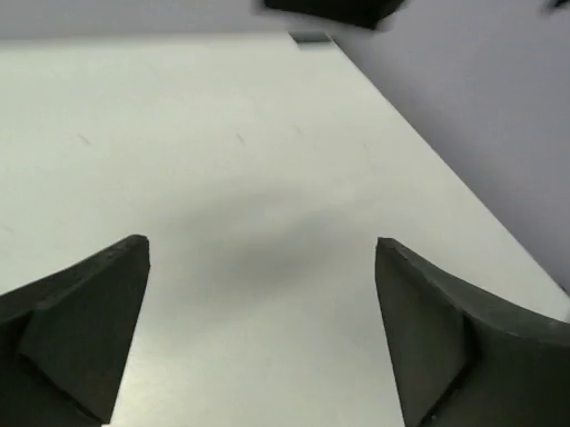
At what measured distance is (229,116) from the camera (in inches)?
26.82

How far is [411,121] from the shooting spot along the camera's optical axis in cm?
94.6

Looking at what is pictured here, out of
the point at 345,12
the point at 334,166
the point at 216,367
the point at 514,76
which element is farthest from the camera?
the point at 514,76

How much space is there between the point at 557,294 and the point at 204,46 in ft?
2.35

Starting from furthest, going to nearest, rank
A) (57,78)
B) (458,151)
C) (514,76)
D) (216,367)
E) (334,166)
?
(458,151), (514,76), (334,166), (57,78), (216,367)

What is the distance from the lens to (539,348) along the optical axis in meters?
0.06

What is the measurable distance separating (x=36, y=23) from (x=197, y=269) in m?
0.36

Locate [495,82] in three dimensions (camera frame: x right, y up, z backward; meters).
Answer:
(0.388, 0.240, -0.798)

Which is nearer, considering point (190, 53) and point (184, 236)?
point (184, 236)

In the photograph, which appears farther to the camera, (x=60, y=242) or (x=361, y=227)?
(x=361, y=227)

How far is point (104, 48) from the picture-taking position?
64.2 centimetres

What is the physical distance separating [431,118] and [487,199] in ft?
0.67

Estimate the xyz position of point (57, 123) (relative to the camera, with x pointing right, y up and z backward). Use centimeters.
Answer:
(-28.7, 11.3, -53.8)

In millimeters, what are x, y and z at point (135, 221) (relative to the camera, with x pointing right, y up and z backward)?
(-171, -9, -494)

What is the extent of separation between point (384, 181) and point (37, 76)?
21.25 inches

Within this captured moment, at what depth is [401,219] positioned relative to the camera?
0.68m

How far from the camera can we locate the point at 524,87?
0.76m

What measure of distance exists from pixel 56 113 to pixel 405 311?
56.2cm

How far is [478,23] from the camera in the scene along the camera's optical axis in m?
0.79

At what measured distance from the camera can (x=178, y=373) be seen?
1.352 feet

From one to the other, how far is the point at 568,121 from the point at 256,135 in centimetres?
52.3

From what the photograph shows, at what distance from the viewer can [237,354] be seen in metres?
0.45

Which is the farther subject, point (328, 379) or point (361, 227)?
point (361, 227)
